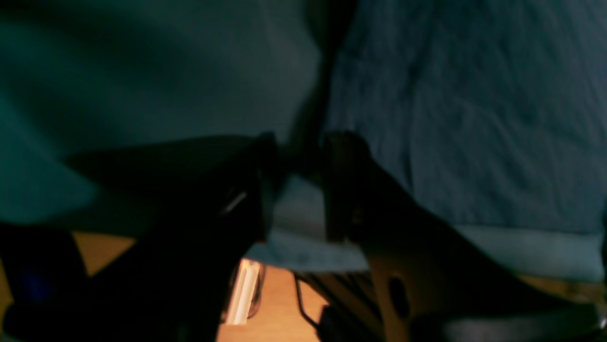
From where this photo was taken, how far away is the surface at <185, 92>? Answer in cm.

Around 10.0 cm.

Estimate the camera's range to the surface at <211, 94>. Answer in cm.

Around 10.4 cm.

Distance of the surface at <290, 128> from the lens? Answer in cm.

Around 11.7 cm.

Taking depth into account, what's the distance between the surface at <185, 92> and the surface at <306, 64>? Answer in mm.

Around 54 mm.

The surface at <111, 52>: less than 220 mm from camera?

Yes.

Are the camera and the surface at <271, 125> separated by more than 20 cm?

No.

